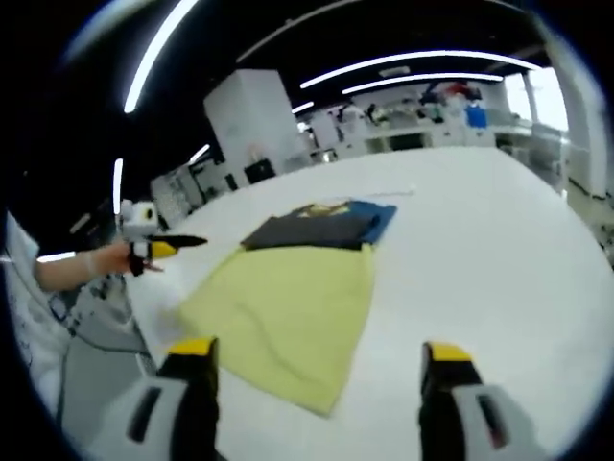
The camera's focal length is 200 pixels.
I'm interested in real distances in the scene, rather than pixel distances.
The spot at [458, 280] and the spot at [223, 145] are 363 centimeters apart.
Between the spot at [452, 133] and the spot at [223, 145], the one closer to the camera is the spot at [452, 133].
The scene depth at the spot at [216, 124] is 262 centimeters.
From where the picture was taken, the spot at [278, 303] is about 28 centimeters away.
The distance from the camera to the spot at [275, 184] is 109 centimeters.
